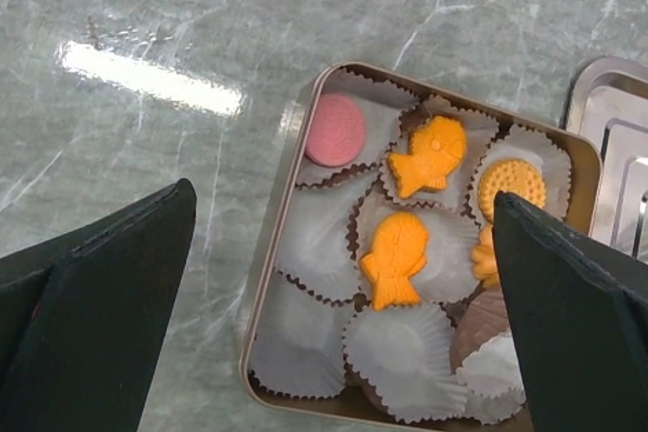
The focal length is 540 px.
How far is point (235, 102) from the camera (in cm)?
32.4
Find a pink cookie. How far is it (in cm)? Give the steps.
Location: (335, 140)
Edge pixels: (328, 166), (348, 97)
Size in pixels = √((348 - 328)² + (166 - 97)²) = 72 px
Physical size ≈ 4.4 cm
Depth = focal length × physical size / size in pixels = 540 × 4.4 / 72 = 33.0 cm
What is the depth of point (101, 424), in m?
0.099
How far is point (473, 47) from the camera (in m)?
0.372
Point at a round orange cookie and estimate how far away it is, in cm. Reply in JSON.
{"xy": [513, 174], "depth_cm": 35.9}
